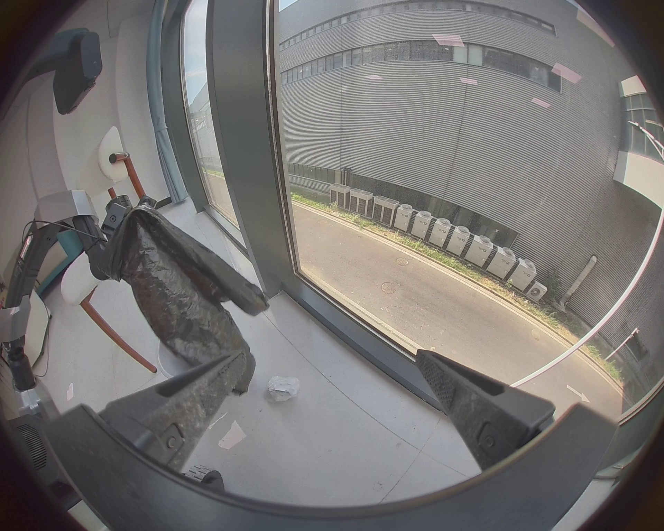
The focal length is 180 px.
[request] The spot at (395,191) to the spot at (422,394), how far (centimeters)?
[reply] 53.6 centimeters
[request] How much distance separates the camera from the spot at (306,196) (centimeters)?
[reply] 49.9 centimeters
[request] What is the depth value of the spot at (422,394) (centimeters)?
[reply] 40.9 centimeters
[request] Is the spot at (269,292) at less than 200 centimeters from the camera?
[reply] yep
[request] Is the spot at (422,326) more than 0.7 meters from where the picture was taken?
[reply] nope
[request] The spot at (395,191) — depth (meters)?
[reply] 0.319 meters
